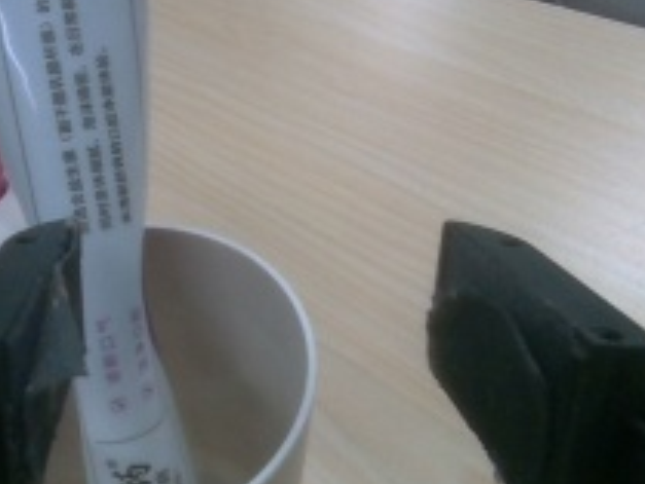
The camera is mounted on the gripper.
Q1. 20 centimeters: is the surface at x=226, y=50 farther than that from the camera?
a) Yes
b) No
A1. a

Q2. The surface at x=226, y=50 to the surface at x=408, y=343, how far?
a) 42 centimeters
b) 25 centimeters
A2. b

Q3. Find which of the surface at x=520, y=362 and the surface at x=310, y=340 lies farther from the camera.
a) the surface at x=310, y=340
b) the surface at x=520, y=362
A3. a

